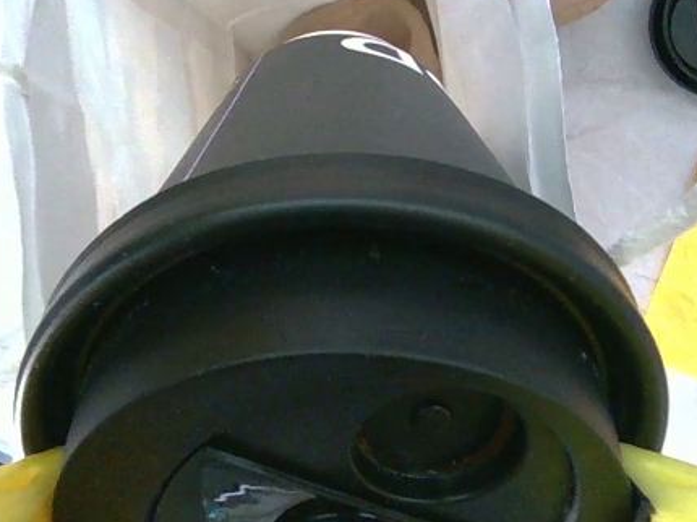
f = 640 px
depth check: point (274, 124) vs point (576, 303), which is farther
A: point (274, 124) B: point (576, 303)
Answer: A: point (274, 124)
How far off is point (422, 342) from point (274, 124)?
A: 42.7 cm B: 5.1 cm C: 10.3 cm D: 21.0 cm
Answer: B: 5.1 cm
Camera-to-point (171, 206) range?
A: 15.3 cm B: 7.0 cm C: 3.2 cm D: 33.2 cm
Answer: B: 7.0 cm
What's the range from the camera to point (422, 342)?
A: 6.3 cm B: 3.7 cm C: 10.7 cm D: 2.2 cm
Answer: A: 6.3 cm
